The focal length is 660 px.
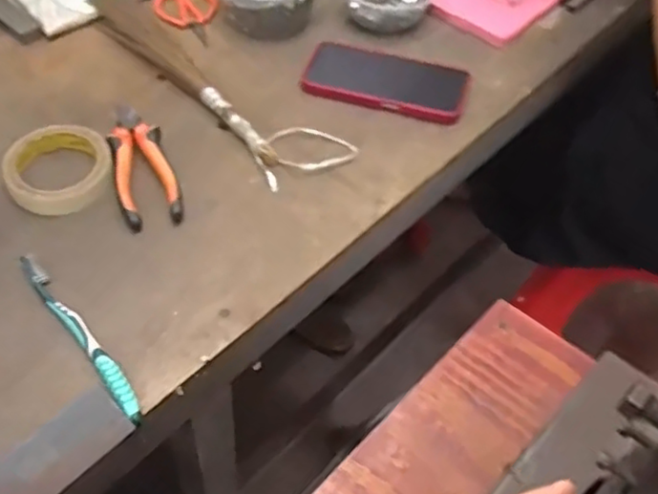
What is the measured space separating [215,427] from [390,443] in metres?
0.177

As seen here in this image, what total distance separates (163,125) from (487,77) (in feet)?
1.112

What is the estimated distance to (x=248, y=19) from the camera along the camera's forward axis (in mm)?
763

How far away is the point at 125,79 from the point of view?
0.683 m

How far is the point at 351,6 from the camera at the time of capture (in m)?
0.766

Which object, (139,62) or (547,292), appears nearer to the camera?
(139,62)

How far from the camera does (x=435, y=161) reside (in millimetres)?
667

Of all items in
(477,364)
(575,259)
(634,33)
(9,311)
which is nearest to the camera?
(9,311)

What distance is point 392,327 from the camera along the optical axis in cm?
118.8

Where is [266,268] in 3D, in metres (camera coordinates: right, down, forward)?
(-0.054, 0.018, 0.565)

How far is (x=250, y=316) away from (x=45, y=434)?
18.1cm

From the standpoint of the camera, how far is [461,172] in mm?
707

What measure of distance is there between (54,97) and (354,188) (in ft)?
1.104

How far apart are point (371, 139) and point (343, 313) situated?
2.333 ft

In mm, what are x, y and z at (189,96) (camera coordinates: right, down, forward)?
(-148, -157, 698)

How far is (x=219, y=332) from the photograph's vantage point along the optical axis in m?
0.520

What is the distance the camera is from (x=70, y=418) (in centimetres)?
45.4

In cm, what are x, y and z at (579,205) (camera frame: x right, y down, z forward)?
(33.3, -5.3, 95.2)

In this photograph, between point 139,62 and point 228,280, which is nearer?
point 228,280

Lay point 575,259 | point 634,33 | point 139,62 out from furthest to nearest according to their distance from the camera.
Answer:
point 575,259 > point 634,33 > point 139,62

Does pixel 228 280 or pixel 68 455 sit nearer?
pixel 68 455

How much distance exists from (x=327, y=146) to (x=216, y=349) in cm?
24.4

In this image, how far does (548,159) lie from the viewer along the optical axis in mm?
929
